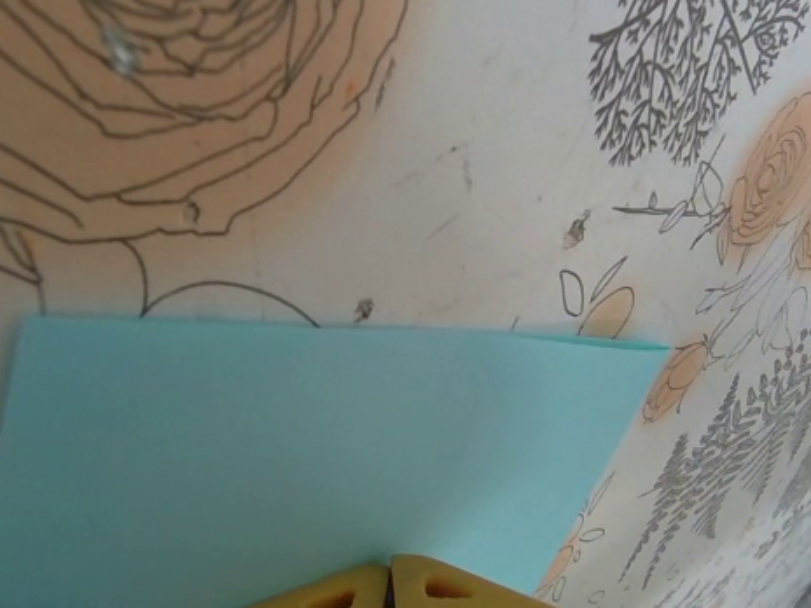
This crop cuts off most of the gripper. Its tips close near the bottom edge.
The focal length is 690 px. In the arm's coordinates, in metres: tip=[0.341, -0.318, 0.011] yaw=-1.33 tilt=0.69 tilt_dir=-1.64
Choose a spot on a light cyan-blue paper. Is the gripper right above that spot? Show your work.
Light cyan-blue paper: pixel (193, 470)
Spot straight below the gripper: (381, 584)
Gap right in the picture ~ -0.021 m
Gap up in the picture ~ 0.038 m
Picture right, in the arm's axes = (cos(yaw), sin(yaw)) = (cos(-1.33), sin(-1.33)) = (0.238, -0.971)
Picture up, in the arm's axes = (-sin(yaw), cos(yaw)) = (0.971, 0.238)
Move = gap right * picture right + gap up * picture up = -0.021 * (0.238, -0.971) + 0.038 * (0.971, 0.238) = (0.032, 0.029) m
New position = tip + move = (0.341, -0.318) + (0.032, 0.029) = (0.373, -0.289) m
Length of the move = sqrt(0.032**2 + 0.029**2) = 0.043 m
Lined up (within 0.02 m)? 0.043 >= 0.02, so no
